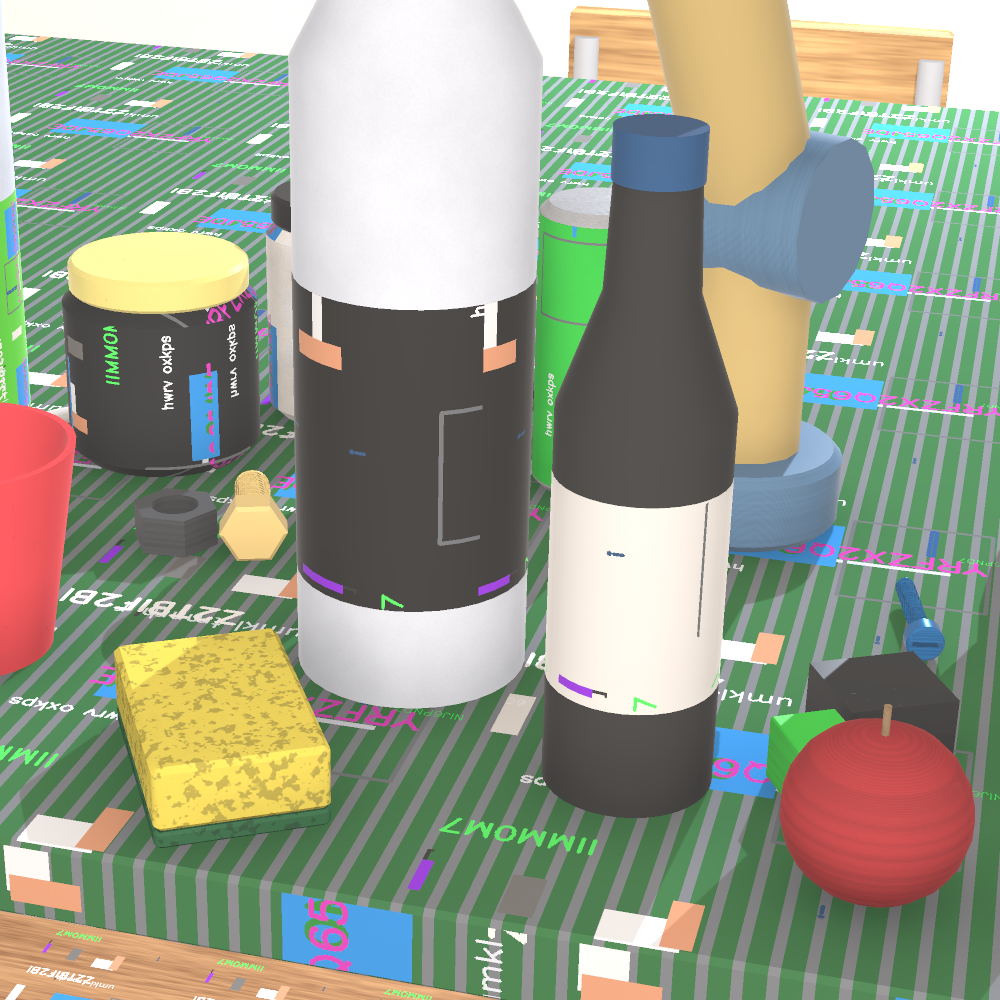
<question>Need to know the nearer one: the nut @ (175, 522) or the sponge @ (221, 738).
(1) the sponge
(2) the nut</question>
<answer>1</answer>
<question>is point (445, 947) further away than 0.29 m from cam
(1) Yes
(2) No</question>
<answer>1</answer>
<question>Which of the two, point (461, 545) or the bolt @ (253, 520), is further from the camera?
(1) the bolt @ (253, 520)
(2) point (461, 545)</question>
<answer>1</answer>
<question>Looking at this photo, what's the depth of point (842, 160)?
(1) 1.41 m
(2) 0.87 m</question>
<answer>2</answer>
